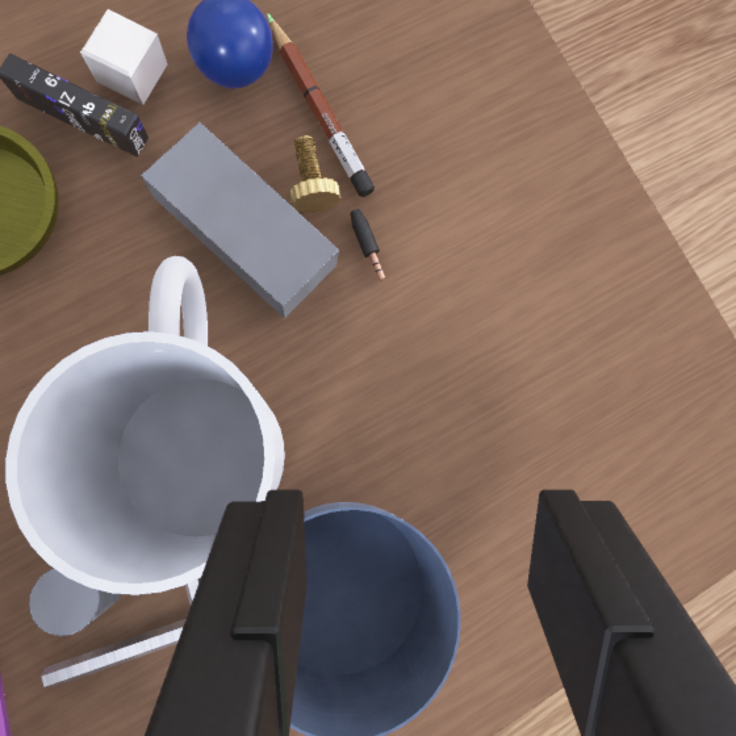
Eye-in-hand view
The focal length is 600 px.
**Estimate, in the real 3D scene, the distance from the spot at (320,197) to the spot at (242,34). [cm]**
7.8 centimetres

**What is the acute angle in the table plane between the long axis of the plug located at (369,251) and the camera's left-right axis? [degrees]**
68°

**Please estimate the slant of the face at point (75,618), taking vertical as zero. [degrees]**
90°

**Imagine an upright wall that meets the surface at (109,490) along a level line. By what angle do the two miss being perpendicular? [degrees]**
90°

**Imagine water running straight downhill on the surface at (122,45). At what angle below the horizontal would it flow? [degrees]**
0°

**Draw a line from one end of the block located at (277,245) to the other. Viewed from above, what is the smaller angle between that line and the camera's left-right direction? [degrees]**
42°

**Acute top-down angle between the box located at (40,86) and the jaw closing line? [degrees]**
25°

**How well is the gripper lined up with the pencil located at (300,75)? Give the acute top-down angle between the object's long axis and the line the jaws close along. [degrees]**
61°

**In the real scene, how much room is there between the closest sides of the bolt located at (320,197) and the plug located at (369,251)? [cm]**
0.7 centimetres

